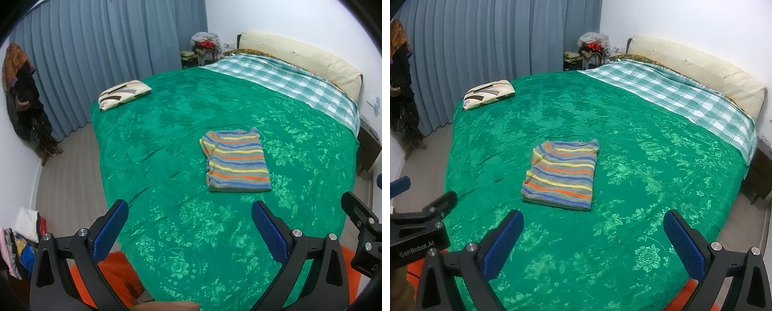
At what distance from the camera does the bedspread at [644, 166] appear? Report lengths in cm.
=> around 50.8 centimeters
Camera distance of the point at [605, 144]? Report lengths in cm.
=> around 60.1 centimeters
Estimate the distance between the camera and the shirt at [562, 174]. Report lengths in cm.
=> around 47.3 centimeters
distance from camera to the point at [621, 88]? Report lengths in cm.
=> around 122.1 centimeters
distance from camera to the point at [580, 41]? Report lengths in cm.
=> around 209.4 centimeters
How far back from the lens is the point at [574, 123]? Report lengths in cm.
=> around 71.4 centimeters
